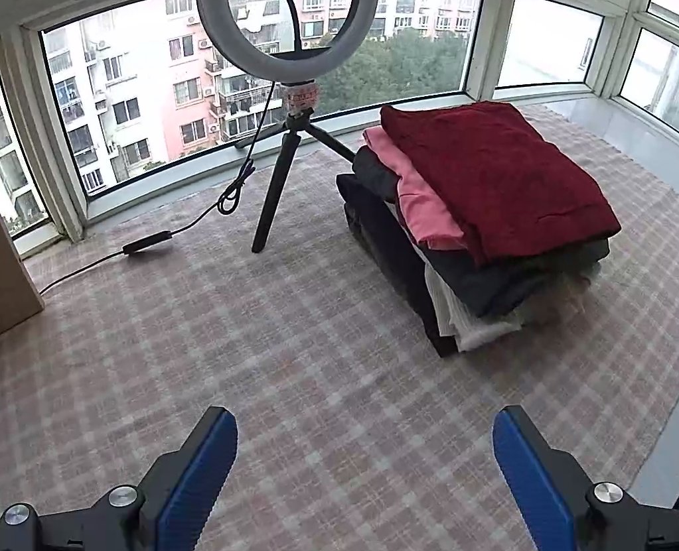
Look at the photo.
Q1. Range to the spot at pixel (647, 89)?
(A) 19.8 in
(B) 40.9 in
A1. B

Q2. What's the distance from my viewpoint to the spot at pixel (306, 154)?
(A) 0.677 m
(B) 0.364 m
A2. A

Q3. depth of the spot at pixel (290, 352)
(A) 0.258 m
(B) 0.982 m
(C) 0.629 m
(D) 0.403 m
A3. D

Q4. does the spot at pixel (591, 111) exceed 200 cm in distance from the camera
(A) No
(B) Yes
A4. A

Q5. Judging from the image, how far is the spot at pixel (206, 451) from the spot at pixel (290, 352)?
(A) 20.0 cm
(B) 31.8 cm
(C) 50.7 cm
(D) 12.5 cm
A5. B

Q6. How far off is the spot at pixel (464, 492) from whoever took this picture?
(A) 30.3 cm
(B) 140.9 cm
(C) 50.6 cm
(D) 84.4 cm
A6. A

